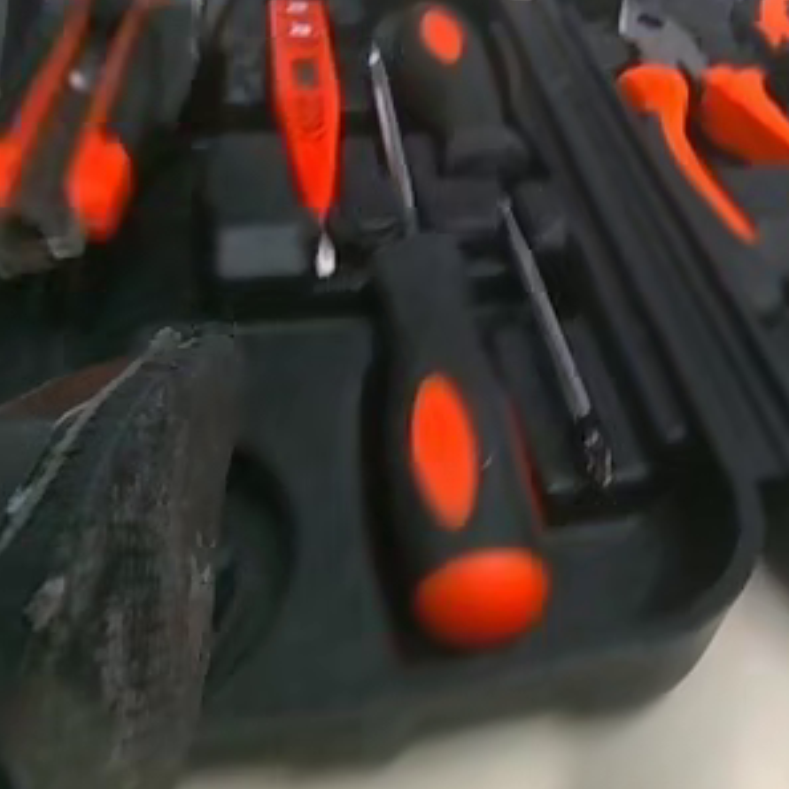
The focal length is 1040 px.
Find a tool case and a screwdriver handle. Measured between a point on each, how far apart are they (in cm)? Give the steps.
Tool case: pixel (718, 375), depth ~ 20.4 cm
Screwdriver handle: pixel (439, 62), depth ~ 29.0 cm
Gap in the image plane ~ 9.9 cm
Depth gap = 29.0 - 20.4 = 8.6 cm
Distance = sqrt(gap in the image plane**2 + depth gap**2) = sqrt(9.9**2 + 8.6**2) = 13.1 cm
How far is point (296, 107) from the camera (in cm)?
27.0
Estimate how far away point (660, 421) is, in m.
0.200
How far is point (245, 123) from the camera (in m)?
0.281
